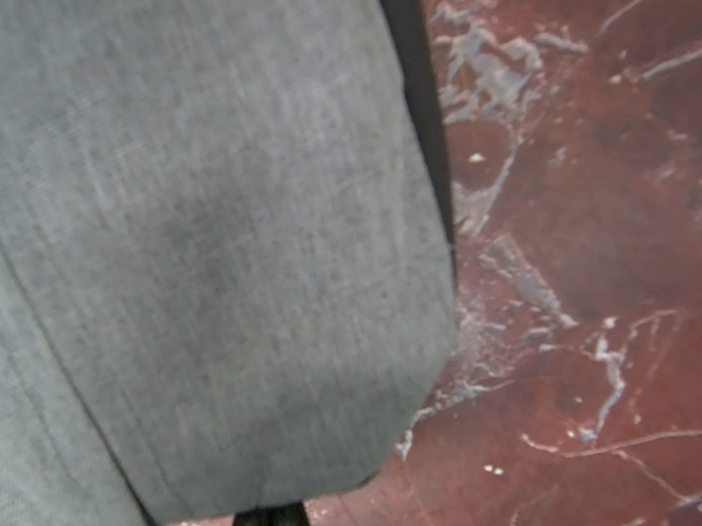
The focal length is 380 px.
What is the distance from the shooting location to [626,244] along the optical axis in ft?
0.374

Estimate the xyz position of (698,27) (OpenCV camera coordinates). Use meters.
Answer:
(0.074, -0.049, 0.106)

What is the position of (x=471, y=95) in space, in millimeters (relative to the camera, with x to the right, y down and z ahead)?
(27, -37, 101)

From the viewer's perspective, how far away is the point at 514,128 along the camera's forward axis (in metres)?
0.104

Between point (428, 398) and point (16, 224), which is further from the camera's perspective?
point (428, 398)

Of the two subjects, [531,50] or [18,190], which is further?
[531,50]

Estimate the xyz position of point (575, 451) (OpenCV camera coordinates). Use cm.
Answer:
(6.1, 5.0, 12.5)

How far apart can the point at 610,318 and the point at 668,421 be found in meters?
0.034

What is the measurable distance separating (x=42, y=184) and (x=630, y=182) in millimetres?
129

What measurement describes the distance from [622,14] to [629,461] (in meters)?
0.108

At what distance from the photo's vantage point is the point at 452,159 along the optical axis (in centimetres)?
10.3

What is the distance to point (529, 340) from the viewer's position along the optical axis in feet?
0.380

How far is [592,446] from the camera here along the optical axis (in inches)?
4.92

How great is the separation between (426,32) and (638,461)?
0.123 m

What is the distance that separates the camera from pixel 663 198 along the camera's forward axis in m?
0.113

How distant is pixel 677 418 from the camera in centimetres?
12.6

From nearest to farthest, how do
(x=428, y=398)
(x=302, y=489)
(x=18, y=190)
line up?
(x=18, y=190), (x=302, y=489), (x=428, y=398)

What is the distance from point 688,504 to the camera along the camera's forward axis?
0.133 meters

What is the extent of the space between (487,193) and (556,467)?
0.078 m

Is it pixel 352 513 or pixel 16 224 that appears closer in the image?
pixel 16 224

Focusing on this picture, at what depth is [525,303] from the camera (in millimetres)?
114

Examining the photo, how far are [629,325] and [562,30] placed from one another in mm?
71

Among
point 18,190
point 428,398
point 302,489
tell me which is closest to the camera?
point 18,190
